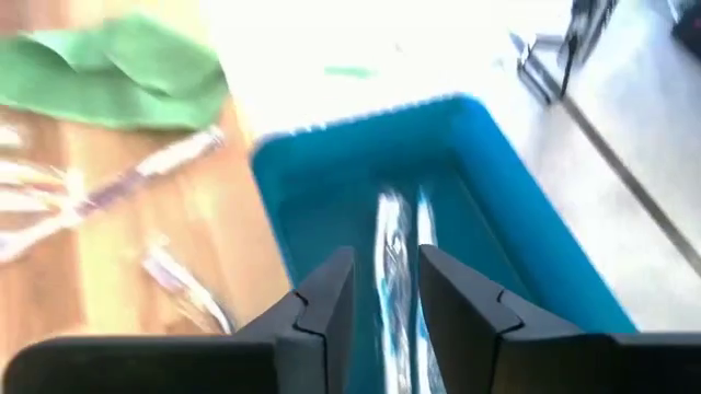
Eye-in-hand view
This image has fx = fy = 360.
The surface at (217, 31) appears at a camera distance of 35.3 centimeters.
The photo places the surface at (661, 88) at a depth of 185.6 centimeters.
The distance between the lens and the surface at (73, 55) is 30.5 centimeters.
The range from the camera to the surface at (36, 125) is 28.1 centimeters.
For the surface at (234, 221) versus the surface at (648, 293), the deeper object is the surface at (648, 293).
The range from the camera to the surface at (399, 253) is 26.9 centimeters.
